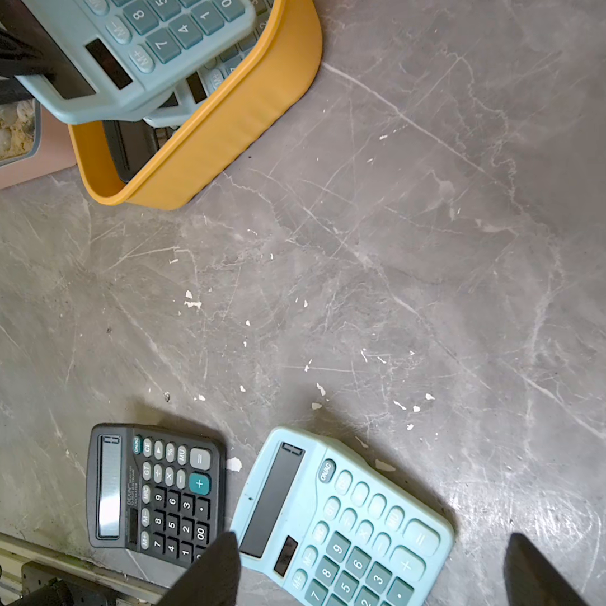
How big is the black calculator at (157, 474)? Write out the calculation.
Actual size ≈ 12.1 cm
Edges: (149, 555), (162, 428)
Size in pixels = √((162 − 149)² + (555 − 428)²) = 128 px
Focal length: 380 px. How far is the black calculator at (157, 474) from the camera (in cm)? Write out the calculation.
Depth = focal length × actual size / size in pixels = 380 × 12.1 / 128 = 35.9 cm
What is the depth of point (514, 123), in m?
0.24
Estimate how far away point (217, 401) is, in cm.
36.4
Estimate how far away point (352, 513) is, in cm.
27.5
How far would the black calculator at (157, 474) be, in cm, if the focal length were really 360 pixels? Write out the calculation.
Depth = focal length × actual size / size in pixels = 360 × 12.1 / 128 = 34.0 cm
